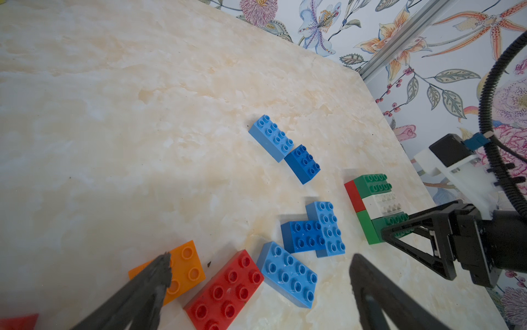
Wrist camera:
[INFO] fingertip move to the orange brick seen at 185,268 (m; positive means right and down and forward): -0.060, 0.048, 0.032
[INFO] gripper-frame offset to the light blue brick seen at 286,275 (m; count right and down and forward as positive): 0.025, 0.087, 0.052
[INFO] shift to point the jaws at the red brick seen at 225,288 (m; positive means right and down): -0.029, 0.068
